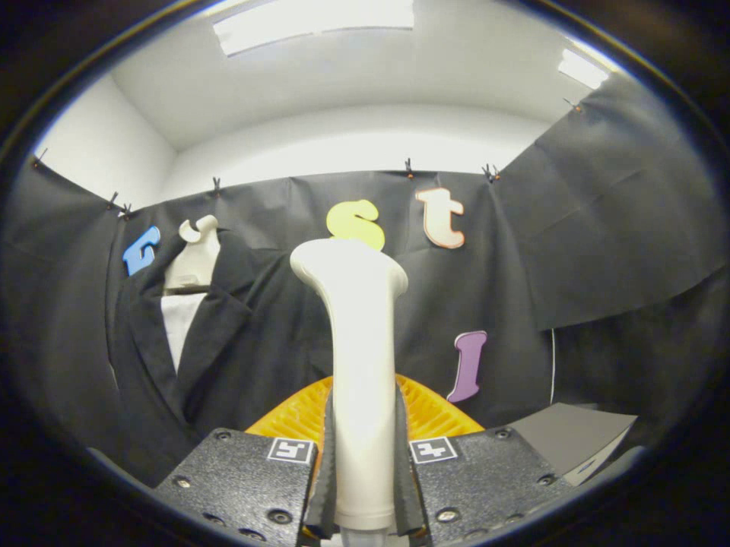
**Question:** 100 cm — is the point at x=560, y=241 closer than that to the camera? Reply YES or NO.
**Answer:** YES

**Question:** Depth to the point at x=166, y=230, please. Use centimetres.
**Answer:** 76.9 cm

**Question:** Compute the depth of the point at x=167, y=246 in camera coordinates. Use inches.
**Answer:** 12.6 in

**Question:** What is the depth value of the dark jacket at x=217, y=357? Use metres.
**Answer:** 0.240 m

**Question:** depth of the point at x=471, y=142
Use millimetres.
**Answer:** 1276 mm

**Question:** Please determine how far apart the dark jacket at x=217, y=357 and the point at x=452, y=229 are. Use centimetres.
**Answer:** 84.6 cm

